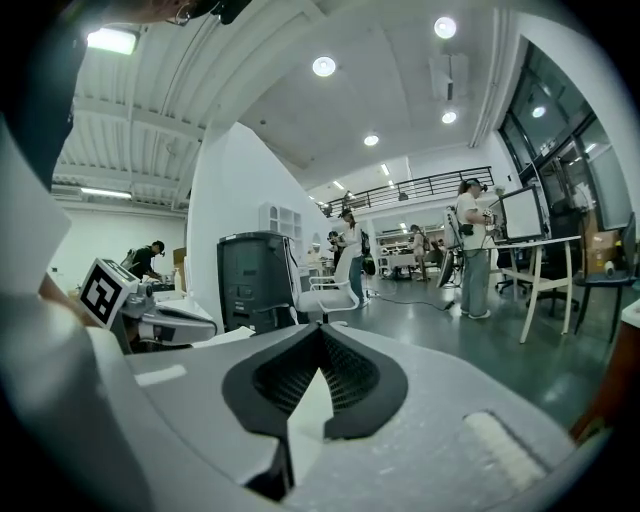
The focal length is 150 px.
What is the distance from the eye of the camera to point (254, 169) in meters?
2.50

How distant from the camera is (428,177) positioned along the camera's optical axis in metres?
4.60

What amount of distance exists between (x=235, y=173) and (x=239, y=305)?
212.0 centimetres

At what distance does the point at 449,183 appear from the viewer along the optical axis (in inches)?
165.02

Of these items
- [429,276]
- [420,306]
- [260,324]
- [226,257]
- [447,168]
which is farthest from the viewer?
[447,168]

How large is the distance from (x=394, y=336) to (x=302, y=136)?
6206mm

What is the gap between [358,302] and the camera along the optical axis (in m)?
1.15

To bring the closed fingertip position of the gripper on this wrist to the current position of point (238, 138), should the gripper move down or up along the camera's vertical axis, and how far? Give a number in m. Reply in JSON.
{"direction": "up", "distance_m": 2.088}

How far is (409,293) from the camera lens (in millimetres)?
2460

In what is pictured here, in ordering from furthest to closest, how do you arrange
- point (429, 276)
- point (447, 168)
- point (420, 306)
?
1. point (447, 168)
2. point (429, 276)
3. point (420, 306)

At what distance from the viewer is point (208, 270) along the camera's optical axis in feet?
3.69

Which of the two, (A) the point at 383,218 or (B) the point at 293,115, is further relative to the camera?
(A) the point at 383,218

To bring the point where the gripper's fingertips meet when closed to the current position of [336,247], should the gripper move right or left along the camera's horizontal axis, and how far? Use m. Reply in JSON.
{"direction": "right", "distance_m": 0.401}

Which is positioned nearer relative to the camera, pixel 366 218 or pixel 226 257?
pixel 226 257

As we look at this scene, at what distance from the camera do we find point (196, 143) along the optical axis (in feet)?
4.36

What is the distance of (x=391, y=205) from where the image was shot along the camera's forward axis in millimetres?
5073

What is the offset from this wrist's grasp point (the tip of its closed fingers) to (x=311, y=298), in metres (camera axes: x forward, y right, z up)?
(1.105, -0.062, -0.337)

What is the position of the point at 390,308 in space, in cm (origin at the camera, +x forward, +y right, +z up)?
(191.3, 97.9, -79.5)

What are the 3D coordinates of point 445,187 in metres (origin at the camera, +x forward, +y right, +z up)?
(4.134, 4.359, 2.213)

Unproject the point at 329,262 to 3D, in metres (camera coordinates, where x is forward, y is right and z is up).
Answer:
(3.600, 0.231, -0.270)

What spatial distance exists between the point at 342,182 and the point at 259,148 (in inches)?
208.21

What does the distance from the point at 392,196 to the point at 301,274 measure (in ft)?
17.55

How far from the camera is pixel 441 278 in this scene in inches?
49.79

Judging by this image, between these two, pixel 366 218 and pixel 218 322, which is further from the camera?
pixel 366 218

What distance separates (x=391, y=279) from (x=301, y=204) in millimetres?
3295

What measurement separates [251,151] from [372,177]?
578.5 cm

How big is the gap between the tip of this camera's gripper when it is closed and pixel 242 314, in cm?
127.6
